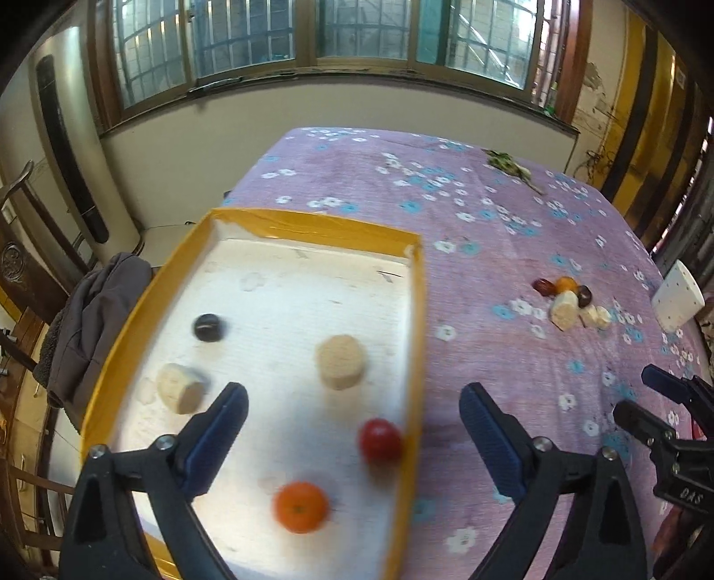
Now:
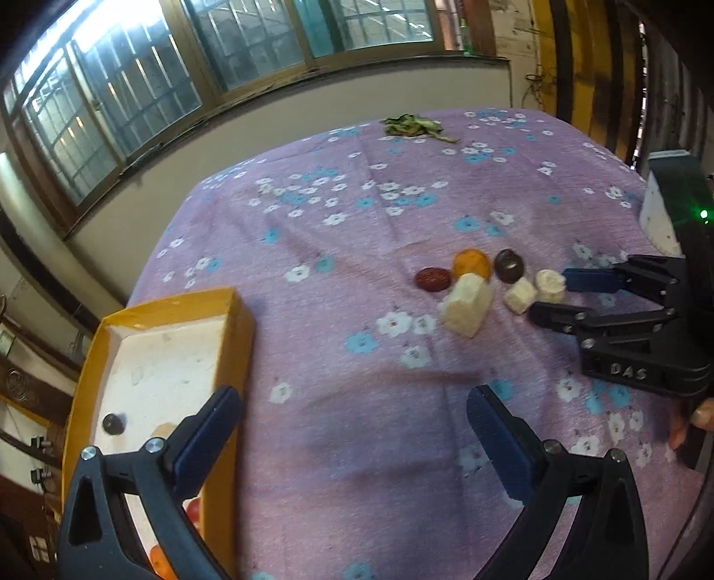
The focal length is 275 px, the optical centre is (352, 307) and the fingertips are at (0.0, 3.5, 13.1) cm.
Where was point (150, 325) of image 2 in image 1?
[281, 236]
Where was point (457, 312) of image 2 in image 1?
[564, 311]
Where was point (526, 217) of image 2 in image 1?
[589, 270]
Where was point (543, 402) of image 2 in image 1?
[598, 379]
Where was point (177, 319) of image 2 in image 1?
[327, 241]
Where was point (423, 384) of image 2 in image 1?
[541, 350]
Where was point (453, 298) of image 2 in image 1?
[564, 302]
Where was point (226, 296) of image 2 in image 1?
[407, 240]
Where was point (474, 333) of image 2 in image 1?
[566, 328]
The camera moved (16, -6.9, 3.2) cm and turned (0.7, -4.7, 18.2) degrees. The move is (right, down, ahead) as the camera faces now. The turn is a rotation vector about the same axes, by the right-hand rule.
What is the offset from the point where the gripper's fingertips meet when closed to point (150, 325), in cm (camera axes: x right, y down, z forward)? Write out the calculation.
Same point in image 1: (281, 236)
Lens distortion: too large to triangulate
Estimated depth: about 25.5 cm
Right of the camera: about -23.5 cm
Down from the camera: about 2.2 cm
Offset = (right, down, depth) - fingertips = (-23.5, 2.2, 25.5) - (0.0, 3.5, 13.1) = (-23.5, -1.3, 12.4) cm
Would closing now pinch that exact spot? no
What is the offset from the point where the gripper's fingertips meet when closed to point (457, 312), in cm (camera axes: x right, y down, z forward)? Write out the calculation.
Same point in image 1: (564, 311)
Lens distortion: too large to triangulate
Estimated depth: about 17.3 cm
Right of the camera: about 7.0 cm
Down from the camera: about 0.3 cm
Offset = (right, down, depth) - fingertips = (7.0, 0.3, 17.3) - (0.0, 3.5, 13.1) = (7.0, -3.2, 4.2) cm
Would closing now pinch that exact spot? no
